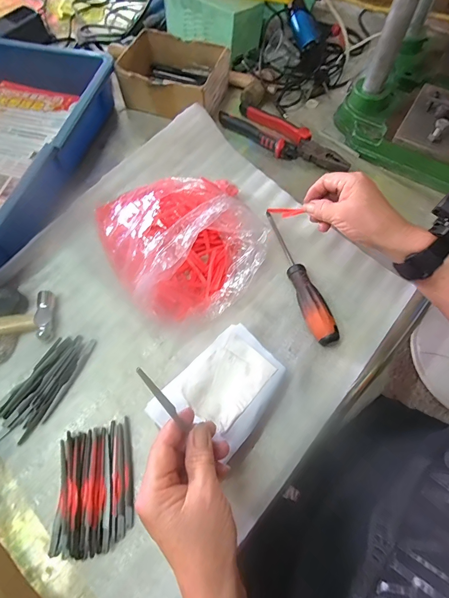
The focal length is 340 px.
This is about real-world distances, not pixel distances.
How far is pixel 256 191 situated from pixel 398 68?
40.0 cm

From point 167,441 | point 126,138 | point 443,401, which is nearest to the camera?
point 167,441

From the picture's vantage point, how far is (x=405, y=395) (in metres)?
0.971

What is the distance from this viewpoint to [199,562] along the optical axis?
21.5cm

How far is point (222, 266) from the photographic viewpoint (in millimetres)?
426

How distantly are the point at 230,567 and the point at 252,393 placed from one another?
0.145 m

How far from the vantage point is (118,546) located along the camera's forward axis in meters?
0.323

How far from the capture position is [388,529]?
0.226m

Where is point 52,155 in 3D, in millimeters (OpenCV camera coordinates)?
(-237, -197, 468)

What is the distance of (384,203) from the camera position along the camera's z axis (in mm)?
346

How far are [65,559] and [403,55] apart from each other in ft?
2.972

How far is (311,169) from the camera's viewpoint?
0.536 meters

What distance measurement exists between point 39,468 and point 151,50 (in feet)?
2.239

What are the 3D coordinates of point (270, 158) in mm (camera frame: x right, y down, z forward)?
(75, -227, 551)

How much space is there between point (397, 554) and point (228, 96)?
2.246 ft

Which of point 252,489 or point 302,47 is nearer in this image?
point 252,489

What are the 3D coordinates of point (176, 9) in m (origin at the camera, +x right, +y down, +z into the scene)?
(-0.085, -0.518, 0.608)

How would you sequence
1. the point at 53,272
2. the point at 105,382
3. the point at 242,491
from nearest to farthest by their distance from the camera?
the point at 242,491 → the point at 105,382 → the point at 53,272

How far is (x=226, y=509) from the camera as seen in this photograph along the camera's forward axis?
23.6 cm

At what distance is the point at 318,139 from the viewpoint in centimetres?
58.2

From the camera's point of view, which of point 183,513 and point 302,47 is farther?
point 302,47

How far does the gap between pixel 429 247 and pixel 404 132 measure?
0.287m

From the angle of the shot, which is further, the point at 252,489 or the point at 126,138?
the point at 126,138
